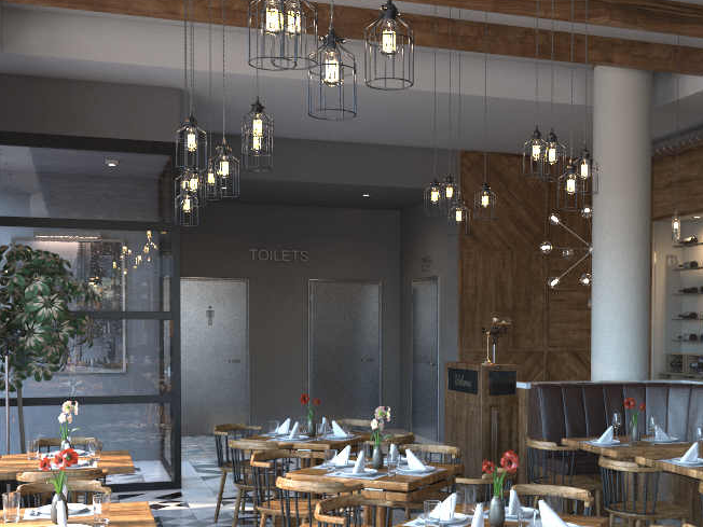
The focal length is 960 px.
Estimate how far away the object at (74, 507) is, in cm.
470.6
